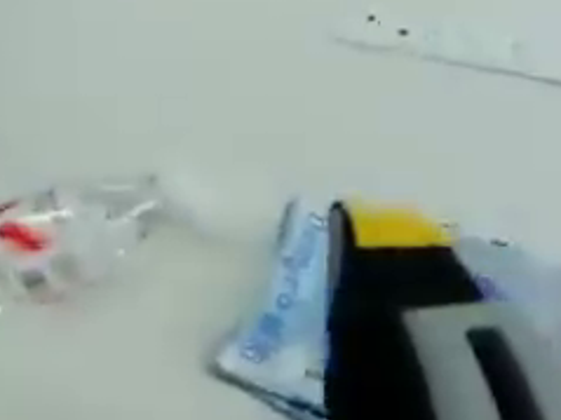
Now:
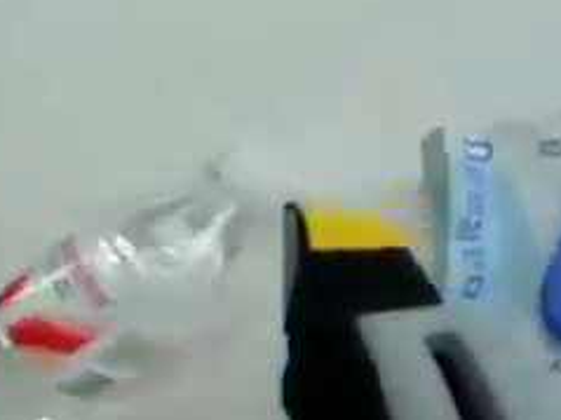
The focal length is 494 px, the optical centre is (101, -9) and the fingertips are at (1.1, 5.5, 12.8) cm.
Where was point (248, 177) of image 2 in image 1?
[170, 186]
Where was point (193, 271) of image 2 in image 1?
[116, 234]
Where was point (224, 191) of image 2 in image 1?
[152, 193]
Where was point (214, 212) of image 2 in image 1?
[137, 203]
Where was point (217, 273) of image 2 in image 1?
[132, 241]
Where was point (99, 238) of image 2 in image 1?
[66, 195]
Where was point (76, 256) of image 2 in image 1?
[54, 200]
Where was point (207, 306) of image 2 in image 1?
[119, 259]
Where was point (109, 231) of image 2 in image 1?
[70, 193]
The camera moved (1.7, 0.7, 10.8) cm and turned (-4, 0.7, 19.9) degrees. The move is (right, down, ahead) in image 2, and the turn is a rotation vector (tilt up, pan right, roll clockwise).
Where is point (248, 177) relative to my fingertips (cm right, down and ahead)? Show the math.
In image 1: (170, 186)
Lens distortion: noticeable, but triangulation still works here
Without the rotation = (170, 186) rotated by (4, -0.7, -19.9) degrees = (217, 115)
Parallax in y = 115 - 177 = -62 px
Pixels from centre = 115 - (-9) = 124 px
Depth = (focal length * move down - pixels from centre * move ahead) / parallax = (494 * 0.7 - 124 * 10.8) / (-62) = (345.8 - 1339.2) / (-62) = -993.4 / (-62) = 16.0 cm
Right of the camera: about 5.2 cm
Down from the camera: about 6.6 cm
Offset = (right, down, depth) - fingertips = (5.2, 6.6, 16.0) - (1.1, 5.5, 12.8) = (4.1, 1.1, 3.2) cm
Would closing now pinch that exact spot? no
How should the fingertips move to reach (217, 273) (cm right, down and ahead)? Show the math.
In image 1: (132, 241)
Lens distortion: too large to triangulate
Depth: about 14.9 cm
Right of the camera: about 4.0 cm
Down from the camera: about 9.9 cm
Offset = (right, down, depth) - fingertips = (4.0, 9.9, 14.9) - (1.1, 5.5, 12.8) = (2.9, 4.4, 2.1) cm
Would closing now pinch that exact spot? no
